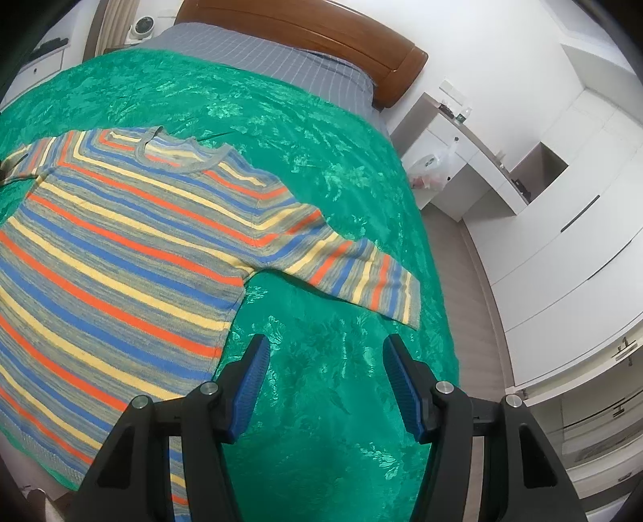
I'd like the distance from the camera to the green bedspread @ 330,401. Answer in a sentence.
Measured from the camera, the green bedspread @ 330,401 is 23.7 centimetres away.
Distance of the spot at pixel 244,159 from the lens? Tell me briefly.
The spot at pixel 244,159 sits 36.0 centimetres from the camera.
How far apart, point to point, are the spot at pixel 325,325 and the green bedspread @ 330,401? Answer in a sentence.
The real-world distance between the spot at pixel 325,325 and the green bedspread @ 330,401 is approximately 9.1 centimetres.
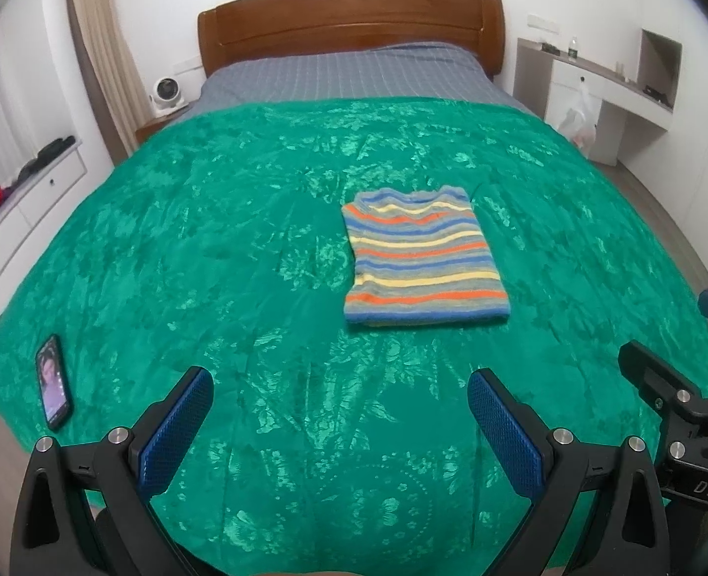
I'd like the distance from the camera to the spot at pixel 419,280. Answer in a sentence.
Measured from the camera, the spot at pixel 419,280 is 34.8 centimetres away.
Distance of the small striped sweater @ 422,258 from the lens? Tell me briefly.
The small striped sweater @ 422,258 sits 37.3 centimetres from the camera.
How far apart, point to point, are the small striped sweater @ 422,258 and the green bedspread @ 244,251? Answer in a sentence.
The real-world distance between the small striped sweater @ 422,258 and the green bedspread @ 244,251 is approximately 25.2 centimetres.
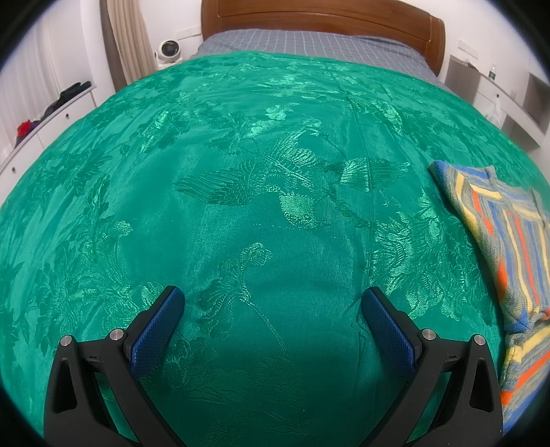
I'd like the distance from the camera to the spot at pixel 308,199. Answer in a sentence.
Measured from the camera, the spot at pixel 308,199 is 11.9 centimetres away.
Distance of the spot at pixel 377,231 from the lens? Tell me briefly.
The spot at pixel 377,231 sits 10.6 centimetres from the camera.
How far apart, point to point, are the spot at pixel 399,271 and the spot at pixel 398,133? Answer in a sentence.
The real-world distance between the spot at pixel 399,271 and the spot at pixel 398,133 is approximately 16.9 centimetres.
